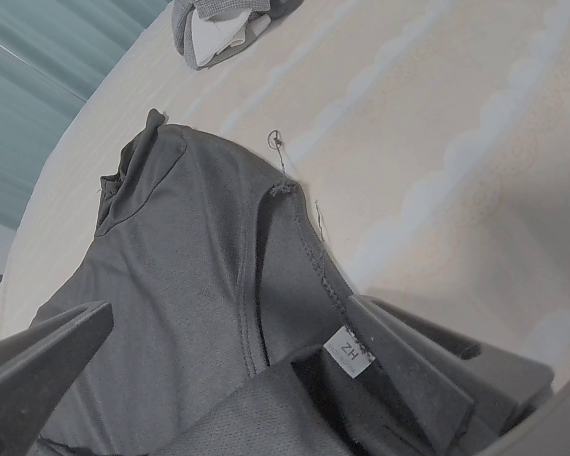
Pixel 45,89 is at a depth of 93.9 centimetres.
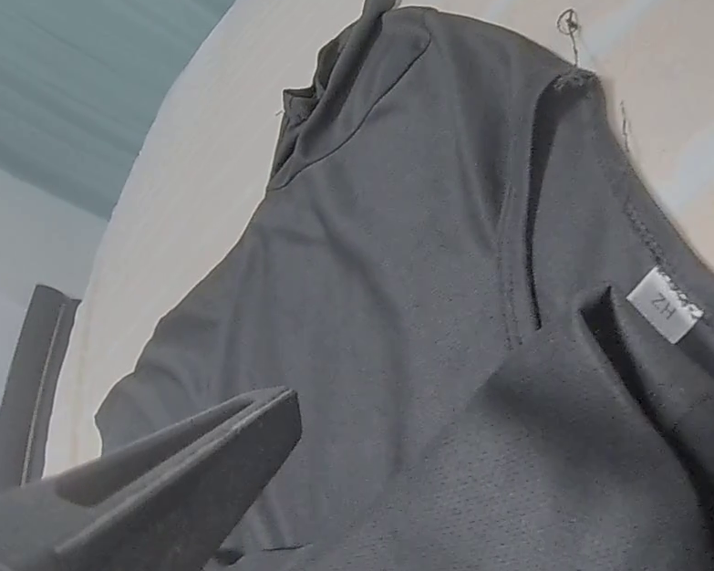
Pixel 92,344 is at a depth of 83.8 centimetres.
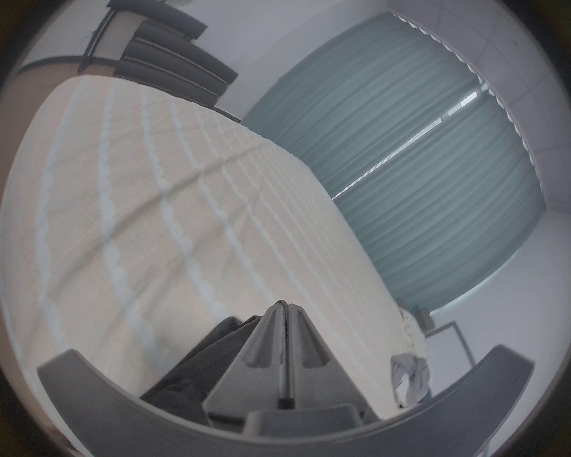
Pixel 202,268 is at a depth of 16.8 centimetres.
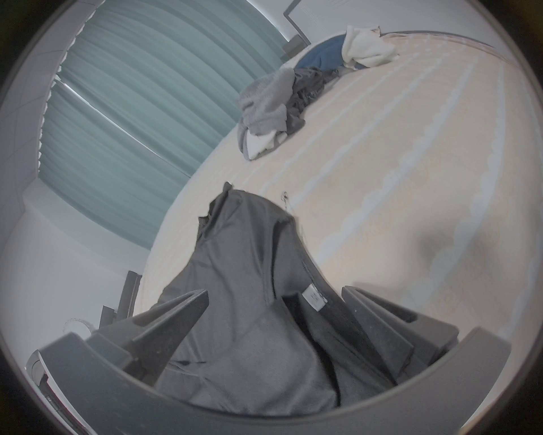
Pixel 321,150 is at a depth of 19.9 centimetres.
